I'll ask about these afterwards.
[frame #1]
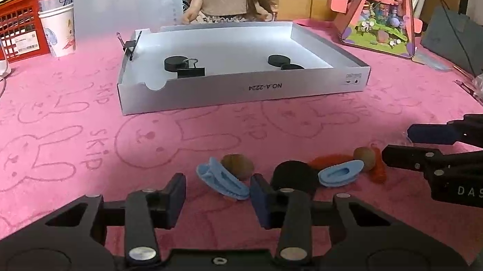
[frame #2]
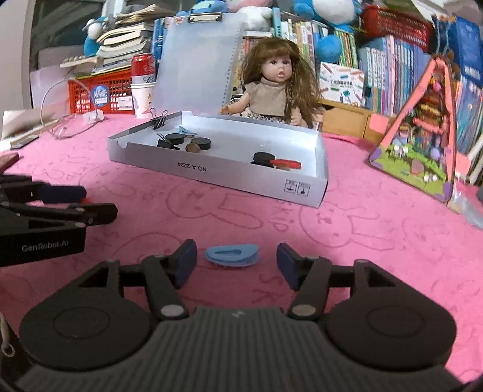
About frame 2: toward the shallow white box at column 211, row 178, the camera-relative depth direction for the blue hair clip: farther
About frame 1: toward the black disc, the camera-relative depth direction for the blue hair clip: farther
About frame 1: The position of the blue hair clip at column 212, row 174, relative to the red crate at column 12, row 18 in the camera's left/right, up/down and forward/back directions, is 45.2 cm to the right, 25.6 cm down and 22.8 cm back.
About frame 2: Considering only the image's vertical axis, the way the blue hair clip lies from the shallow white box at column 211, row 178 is down.
